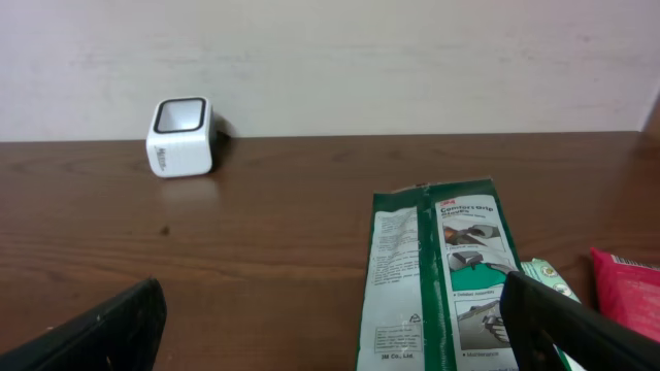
1. Relative to my fingertips, how far to the side is the red plastic snack packet at column 626, row 277? A rough figure will do. Write numbers in words.
Two hundred forty millimetres right.
2. How far is it, along the gripper's heading, from the fingertips to the red plastic snack packet at column 626, row 277? A rough figure will do. Write numbers in words.
One hundred forty-two millimetres.
